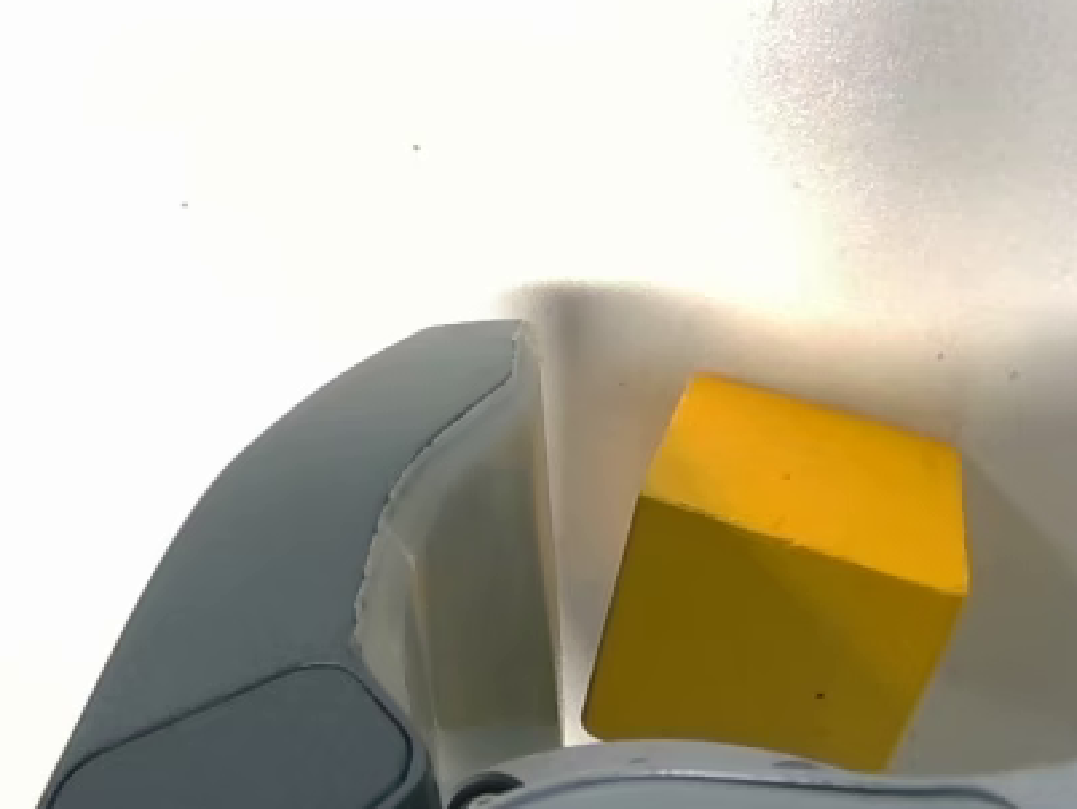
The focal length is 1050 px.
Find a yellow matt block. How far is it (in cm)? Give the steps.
Position in the image: (791, 585)
Edge pixels: (625, 549), (950, 632)
Span in pixels = sqrt((950 - 625)**2 + (632 - 549)**2) = 335 px
Actual span ~ 3.9 cm
Distance from the camera = focal length * actual span / span in pixels = 1050 * 3.9 / 335 = 12.2 cm
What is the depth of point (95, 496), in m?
0.214
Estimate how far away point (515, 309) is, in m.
0.166
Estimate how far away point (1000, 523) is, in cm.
15.6
